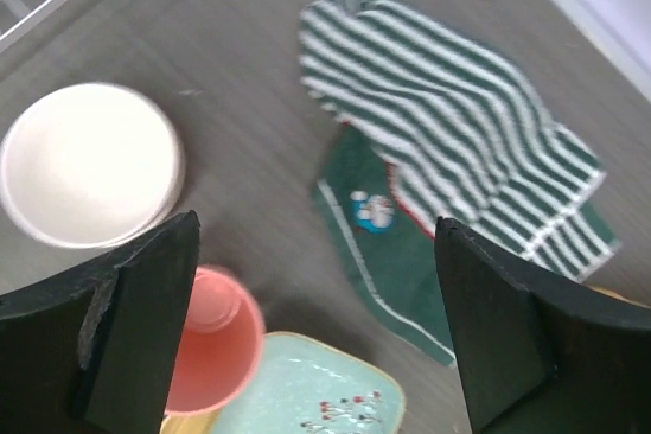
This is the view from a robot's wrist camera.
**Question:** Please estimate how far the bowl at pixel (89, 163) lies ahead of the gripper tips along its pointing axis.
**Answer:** 16.7 cm.

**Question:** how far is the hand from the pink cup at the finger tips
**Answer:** 21.1 cm.

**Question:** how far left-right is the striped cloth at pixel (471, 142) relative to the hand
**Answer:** Right: 12.1 cm.

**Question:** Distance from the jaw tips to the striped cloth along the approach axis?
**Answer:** 17.7 cm.

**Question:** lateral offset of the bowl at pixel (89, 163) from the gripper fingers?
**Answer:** Left: 19.2 cm.

